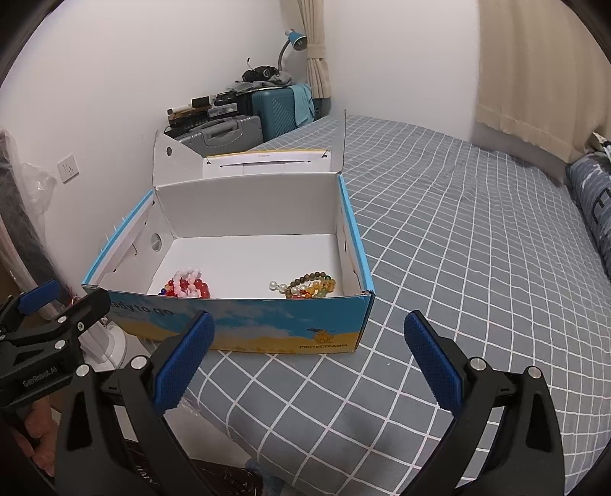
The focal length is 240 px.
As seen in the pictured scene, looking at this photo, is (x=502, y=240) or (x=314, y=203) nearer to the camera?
(x=314, y=203)

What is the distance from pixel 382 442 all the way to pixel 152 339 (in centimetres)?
31.8

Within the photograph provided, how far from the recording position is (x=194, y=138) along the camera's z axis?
0.740 m

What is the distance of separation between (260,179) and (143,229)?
0.219 meters

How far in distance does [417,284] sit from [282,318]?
22.8 cm

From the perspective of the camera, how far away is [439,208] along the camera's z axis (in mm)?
525

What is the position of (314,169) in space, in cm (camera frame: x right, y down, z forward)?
(0.6, -20.0, 57.1)

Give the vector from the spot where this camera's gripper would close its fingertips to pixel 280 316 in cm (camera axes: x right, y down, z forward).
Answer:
(-2.9, 2.2, 6.9)

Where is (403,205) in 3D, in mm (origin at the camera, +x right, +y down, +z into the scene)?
(219, -102, 526)

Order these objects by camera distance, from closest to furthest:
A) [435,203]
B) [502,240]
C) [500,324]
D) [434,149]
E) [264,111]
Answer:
[500,324] → [502,240] → [435,203] → [434,149] → [264,111]

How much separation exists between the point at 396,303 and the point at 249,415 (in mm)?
236

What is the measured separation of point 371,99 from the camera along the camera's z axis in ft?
3.553

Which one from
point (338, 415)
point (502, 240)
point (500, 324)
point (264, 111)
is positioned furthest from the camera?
point (264, 111)

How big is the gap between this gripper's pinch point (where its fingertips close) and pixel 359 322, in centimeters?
10.0

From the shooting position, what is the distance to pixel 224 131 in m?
0.847

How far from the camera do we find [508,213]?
0.523 m

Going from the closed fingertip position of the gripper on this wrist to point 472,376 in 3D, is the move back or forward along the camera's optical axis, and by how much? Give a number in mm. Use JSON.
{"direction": "back", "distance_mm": 73}

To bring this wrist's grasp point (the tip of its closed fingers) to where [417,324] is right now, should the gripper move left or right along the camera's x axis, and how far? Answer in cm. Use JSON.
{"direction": "right", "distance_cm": 4.6}

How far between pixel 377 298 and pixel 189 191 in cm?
35.0

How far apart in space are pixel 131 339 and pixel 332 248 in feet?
3.538

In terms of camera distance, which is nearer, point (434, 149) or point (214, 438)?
point (214, 438)

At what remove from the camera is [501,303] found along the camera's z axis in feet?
0.929

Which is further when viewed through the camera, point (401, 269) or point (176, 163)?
point (176, 163)

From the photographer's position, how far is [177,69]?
2.306ft

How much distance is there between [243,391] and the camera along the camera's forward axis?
21.9cm

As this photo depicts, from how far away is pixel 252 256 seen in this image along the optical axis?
0.383 metres

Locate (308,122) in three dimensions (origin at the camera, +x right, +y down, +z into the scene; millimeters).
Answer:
(-19, -710, 1192)
